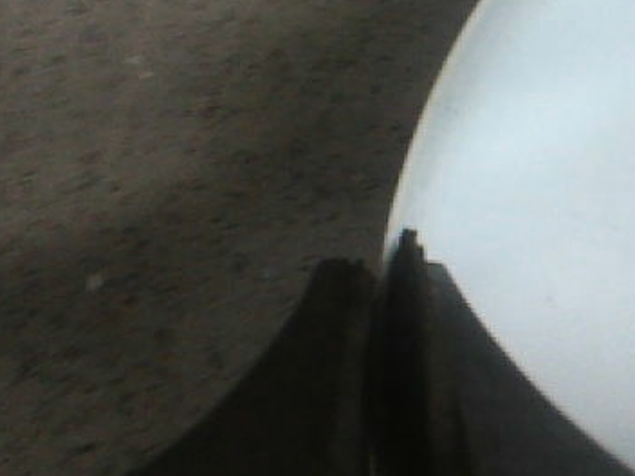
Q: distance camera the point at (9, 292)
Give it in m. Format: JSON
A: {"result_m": 0.235}
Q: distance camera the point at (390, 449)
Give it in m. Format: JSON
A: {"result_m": 0.107}
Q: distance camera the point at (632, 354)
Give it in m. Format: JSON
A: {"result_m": 0.163}
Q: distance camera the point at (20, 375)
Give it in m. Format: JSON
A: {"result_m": 0.232}
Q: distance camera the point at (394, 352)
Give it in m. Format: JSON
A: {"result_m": 0.114}
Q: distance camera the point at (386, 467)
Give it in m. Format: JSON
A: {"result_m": 0.109}
